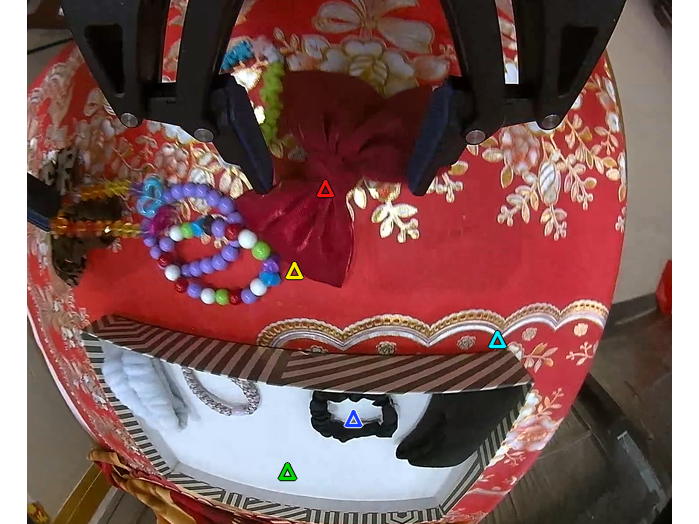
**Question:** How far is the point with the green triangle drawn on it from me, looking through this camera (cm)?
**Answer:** 20

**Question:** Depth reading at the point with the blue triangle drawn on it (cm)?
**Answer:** 17

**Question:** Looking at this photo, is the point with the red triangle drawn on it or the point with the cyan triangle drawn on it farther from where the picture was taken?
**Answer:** point with the cyan triangle drawn on it

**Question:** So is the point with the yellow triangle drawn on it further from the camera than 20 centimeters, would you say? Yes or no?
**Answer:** no

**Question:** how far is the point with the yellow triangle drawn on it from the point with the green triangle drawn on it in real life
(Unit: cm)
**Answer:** 21

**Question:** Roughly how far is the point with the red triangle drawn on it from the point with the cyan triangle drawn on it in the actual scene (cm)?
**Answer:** 14

